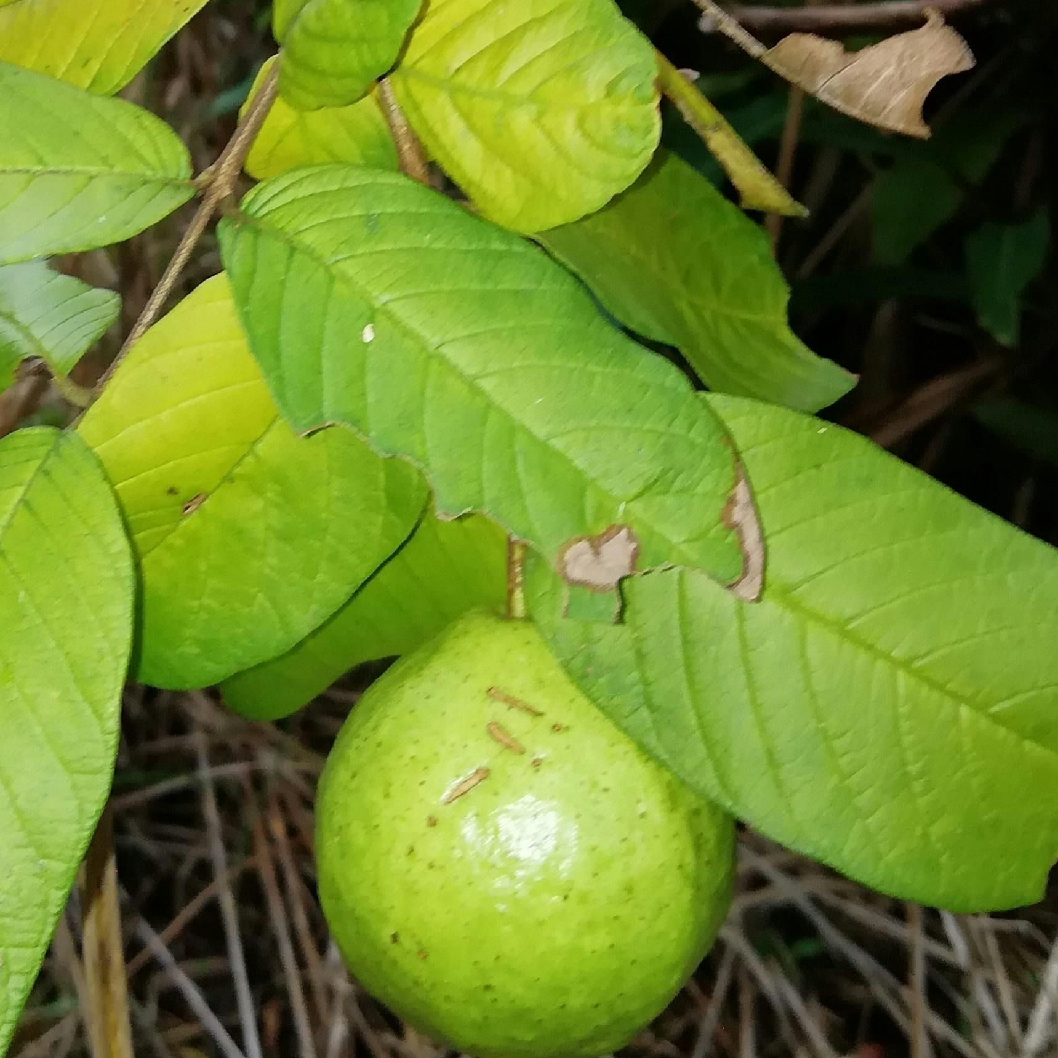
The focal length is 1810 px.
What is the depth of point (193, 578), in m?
0.29
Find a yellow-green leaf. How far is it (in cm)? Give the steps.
Position in the image: (233, 501)
Edge pixels: (171, 311), (285, 649)
Apparent span = √((285 - 171)² + (649 - 311)²) = 357 px
True span ≈ 5.6 cm
Depth = focal length · true span / apparent span = 1810 · 5.6 / 357 = 28.4 cm
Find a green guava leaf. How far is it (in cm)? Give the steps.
Position in the image: (480, 372)
Edge pixels: (245, 210), (745, 569)
Apparent span = √((745 - 245)² + (569 - 210)²) = 616 px
True span ≈ 8.1 cm
Depth = focal length · true span / apparent span = 1810 · 8.1 / 616 = 23.8 cm
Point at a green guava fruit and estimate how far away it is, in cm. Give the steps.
Position in the image: (513, 853)
Edge pixels: (385, 673), (641, 1026)
Apparent span = √((641 - 385)² + (1026 - 673)²) = 436 px
True span ≈ 6.7 cm
Depth = focal length · true span / apparent span = 1810 · 6.7 / 436 = 27.8 cm
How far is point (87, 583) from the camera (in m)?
0.26
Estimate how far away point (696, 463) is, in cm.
23.4
